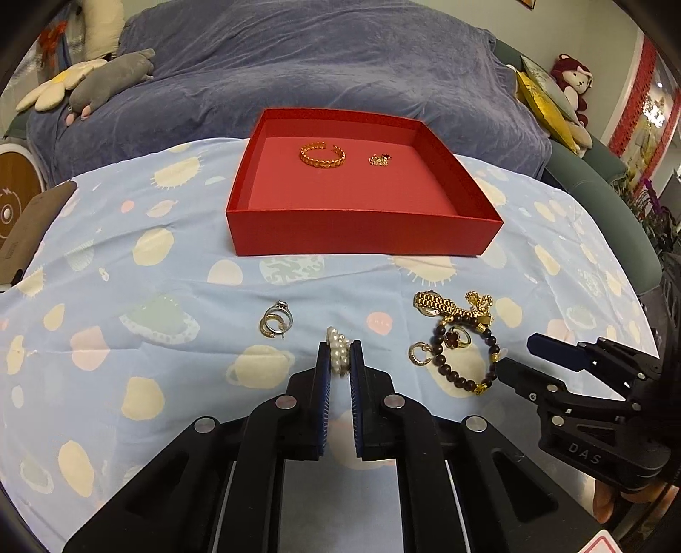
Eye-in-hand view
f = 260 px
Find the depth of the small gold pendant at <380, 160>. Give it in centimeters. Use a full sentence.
Seen from the camera, the small gold pendant at <380, 160> lies at a depth of 32.7cm.
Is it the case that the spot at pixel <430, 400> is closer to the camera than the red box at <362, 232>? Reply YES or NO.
YES
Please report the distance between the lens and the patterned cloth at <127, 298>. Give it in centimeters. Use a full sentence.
Measured from the camera, the patterned cloth at <127, 298> is 16.5cm away.
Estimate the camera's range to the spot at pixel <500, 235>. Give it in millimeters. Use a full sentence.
The z-distance from the camera to the spot at pixel <500, 235> is 283mm.
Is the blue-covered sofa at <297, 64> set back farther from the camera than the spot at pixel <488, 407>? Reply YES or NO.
YES
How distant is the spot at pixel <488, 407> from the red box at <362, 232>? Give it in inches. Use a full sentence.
The vector from the red box at <362, 232> to the spot at pixel <488, 407> has a length of 6.6in.
